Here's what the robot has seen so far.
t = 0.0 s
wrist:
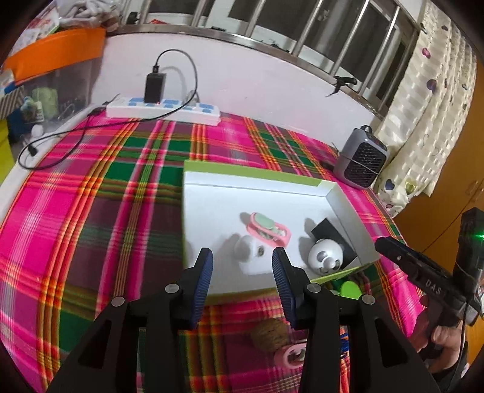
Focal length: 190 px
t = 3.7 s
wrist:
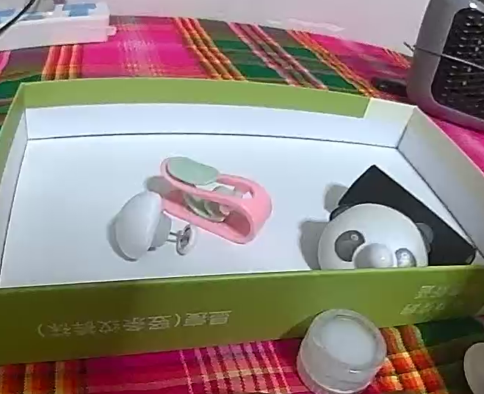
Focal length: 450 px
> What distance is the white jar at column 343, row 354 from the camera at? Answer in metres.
0.133 m
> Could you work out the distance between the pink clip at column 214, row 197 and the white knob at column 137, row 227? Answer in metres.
0.036 m
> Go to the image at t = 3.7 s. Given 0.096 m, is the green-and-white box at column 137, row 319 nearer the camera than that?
No
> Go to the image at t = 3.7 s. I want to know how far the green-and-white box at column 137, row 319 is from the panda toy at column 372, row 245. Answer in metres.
0.094 m
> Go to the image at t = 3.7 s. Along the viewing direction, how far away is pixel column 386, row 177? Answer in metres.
0.210 m
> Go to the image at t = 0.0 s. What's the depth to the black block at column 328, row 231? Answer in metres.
0.209 m
